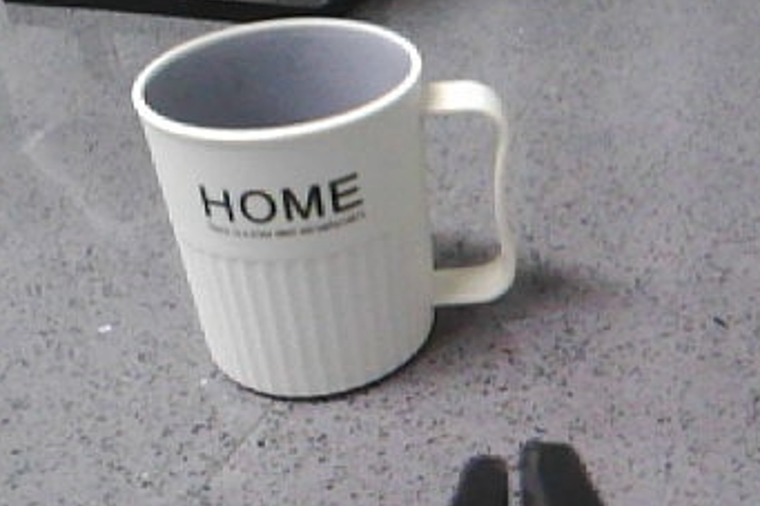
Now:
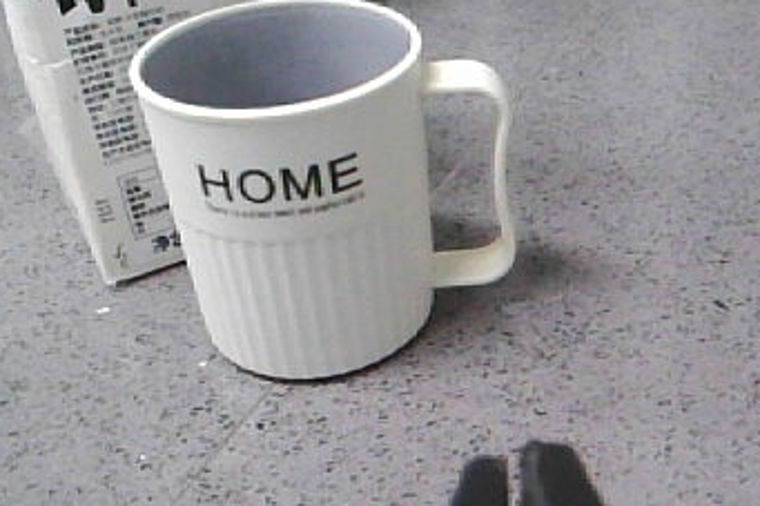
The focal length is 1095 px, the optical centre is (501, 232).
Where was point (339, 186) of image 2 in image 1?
[340, 205]
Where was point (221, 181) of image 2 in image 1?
[223, 201]
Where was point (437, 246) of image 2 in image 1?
[438, 264]
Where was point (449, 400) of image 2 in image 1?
[449, 417]
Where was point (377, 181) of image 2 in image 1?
[378, 201]
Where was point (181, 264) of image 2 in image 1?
[183, 282]
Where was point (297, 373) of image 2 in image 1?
[298, 391]
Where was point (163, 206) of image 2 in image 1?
[165, 226]
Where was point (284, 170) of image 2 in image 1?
[285, 190]
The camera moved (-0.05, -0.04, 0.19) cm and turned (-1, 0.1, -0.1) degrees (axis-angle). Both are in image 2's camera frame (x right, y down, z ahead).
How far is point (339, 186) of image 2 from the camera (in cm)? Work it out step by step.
In image 1: (340, 205)
Lens distortion: small
With the camera's turn undone = (340, 205) rotated by (1, -0.1, 0.1) degrees = (338, 186)
Disparity in x = 338 - 339 = -1 px, too small to triangulate
Depth ≈ 30.3 cm
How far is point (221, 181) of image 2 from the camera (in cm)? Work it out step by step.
In image 1: (223, 201)
Lens distortion: small
With the camera's turn undone = (223, 201) rotated by (1, -0.1, 0.1) degrees = (221, 181)
Disparity in x = 221 - 221 = 0 px, too small to triangulate
Depth ≈ 29.9 cm
